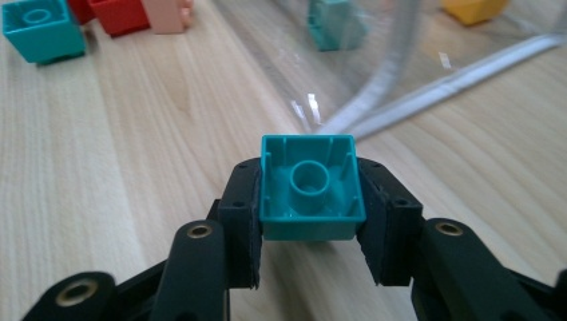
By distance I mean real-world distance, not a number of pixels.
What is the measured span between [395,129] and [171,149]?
116 mm

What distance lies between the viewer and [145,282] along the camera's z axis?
6.1 cm

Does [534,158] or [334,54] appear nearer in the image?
[534,158]

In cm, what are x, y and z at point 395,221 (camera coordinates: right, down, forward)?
(2.6, 1.4, 6.7)

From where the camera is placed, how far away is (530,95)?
0.566ft

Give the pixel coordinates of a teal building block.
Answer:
(310, 186)

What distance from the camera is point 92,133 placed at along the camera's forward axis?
147 millimetres

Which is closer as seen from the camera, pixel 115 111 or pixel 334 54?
pixel 115 111

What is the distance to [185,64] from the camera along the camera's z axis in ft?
0.581

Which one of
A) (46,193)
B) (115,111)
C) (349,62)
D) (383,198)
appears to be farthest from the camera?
(349,62)

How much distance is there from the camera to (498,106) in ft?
0.546

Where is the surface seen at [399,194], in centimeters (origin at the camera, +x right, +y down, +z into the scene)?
(2.9, 0.8, 7.1)

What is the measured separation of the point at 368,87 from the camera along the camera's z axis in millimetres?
126

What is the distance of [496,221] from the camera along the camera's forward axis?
127 mm

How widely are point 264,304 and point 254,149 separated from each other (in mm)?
71

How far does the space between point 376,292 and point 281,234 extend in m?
0.054

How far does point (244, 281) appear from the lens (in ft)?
0.234

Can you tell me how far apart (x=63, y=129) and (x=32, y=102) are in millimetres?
30
